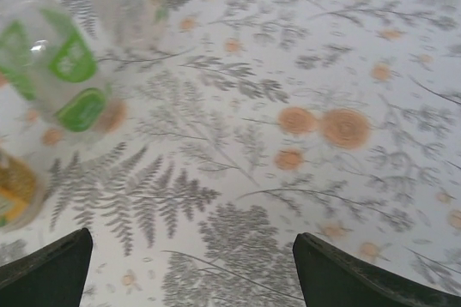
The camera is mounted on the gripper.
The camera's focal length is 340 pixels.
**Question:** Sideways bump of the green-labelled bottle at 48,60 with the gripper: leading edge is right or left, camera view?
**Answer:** left

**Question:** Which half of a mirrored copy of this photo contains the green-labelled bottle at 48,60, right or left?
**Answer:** right

